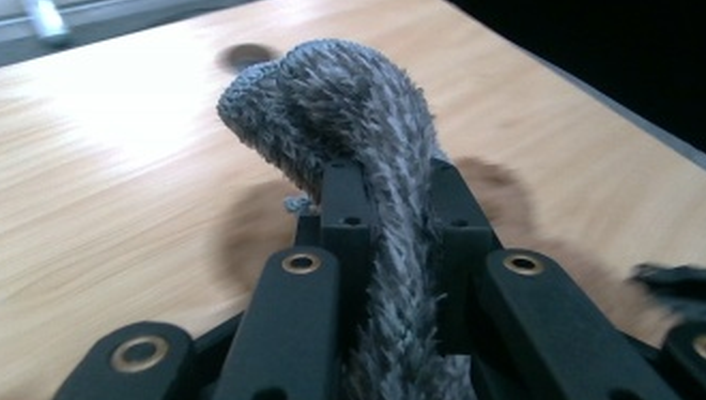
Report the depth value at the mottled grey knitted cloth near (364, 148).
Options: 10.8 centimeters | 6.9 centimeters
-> 10.8 centimeters
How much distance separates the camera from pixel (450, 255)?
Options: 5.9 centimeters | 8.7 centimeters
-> 8.7 centimeters
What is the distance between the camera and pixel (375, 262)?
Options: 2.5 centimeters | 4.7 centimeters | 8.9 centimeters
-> 8.9 centimeters
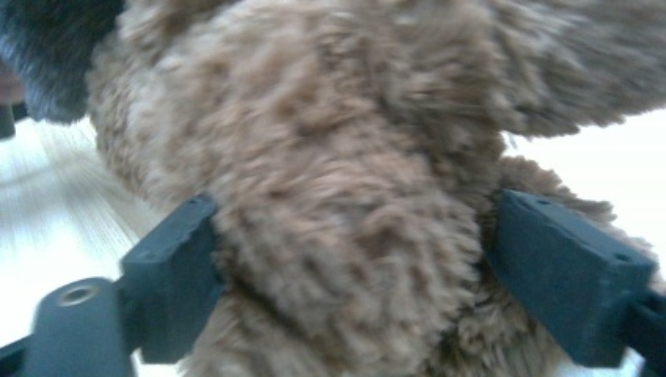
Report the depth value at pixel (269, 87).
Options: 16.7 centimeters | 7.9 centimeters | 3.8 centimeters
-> 7.9 centimeters
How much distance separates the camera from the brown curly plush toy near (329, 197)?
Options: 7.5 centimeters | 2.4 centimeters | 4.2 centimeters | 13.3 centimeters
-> 7.5 centimeters
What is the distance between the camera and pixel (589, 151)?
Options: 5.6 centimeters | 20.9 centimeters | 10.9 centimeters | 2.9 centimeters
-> 20.9 centimeters
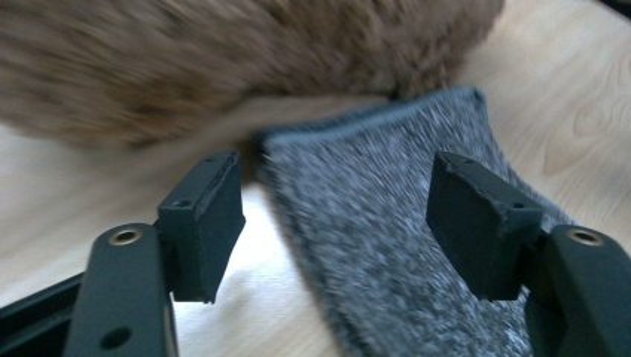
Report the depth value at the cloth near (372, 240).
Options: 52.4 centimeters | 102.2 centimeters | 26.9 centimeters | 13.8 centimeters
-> 13.8 centimeters
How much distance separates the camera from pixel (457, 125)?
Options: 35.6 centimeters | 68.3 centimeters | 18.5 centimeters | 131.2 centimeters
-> 18.5 centimeters
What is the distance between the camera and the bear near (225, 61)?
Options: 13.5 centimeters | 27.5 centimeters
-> 13.5 centimeters
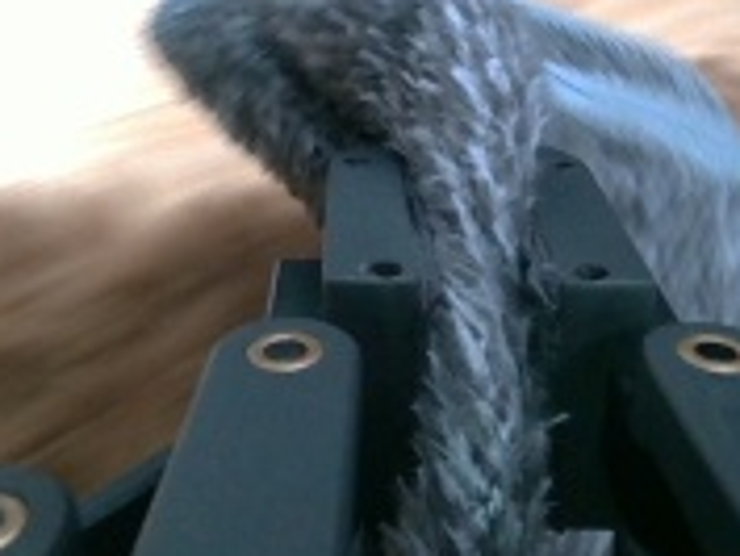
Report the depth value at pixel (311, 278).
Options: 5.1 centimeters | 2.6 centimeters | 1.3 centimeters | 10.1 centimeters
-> 10.1 centimeters
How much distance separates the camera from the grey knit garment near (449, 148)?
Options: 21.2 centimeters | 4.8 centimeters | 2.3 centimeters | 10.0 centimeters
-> 10.0 centimeters
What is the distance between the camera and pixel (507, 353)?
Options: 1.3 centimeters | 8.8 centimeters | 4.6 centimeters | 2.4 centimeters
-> 8.8 centimeters
